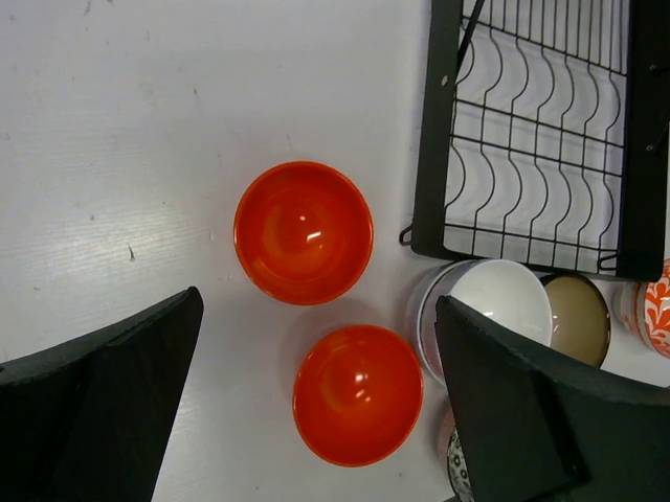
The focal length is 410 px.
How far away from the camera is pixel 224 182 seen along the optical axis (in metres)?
0.35

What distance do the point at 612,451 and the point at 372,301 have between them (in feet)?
1.11

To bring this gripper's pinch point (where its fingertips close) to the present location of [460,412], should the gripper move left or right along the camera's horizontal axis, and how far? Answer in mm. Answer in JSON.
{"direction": "right", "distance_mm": 43}

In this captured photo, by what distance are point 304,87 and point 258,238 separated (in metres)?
0.15

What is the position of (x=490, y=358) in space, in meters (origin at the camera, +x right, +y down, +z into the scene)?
(0.038, 0.025, 0.097)

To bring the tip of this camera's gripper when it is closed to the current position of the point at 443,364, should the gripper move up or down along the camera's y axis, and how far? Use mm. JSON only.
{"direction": "down", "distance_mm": 20}

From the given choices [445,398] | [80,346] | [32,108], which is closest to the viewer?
[80,346]

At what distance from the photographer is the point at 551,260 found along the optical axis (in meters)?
0.45

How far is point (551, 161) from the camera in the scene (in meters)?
0.45

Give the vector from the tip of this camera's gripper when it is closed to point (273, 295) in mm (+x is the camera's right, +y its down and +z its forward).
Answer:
(-39, 14, 157)

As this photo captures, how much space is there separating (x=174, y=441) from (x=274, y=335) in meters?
0.12

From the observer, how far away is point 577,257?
45.9cm

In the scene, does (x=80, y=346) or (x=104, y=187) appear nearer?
(x=80, y=346)

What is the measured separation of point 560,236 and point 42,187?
19.58 inches

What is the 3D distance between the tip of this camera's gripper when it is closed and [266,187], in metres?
0.19

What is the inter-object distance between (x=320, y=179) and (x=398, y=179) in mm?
108

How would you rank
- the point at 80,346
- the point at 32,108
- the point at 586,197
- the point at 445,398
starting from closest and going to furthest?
the point at 80,346
the point at 32,108
the point at 445,398
the point at 586,197

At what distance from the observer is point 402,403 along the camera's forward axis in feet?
1.17

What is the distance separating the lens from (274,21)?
371mm

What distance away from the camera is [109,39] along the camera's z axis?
32.6 centimetres

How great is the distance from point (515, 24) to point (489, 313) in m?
0.32

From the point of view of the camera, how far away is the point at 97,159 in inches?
12.65

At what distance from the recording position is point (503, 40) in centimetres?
43.4

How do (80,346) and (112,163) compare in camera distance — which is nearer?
(80,346)

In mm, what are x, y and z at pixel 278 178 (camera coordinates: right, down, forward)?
(-43, -59, 320)

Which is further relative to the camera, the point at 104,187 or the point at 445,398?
the point at 445,398

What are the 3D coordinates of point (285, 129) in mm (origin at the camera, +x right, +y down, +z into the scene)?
(-44, -113, 372)
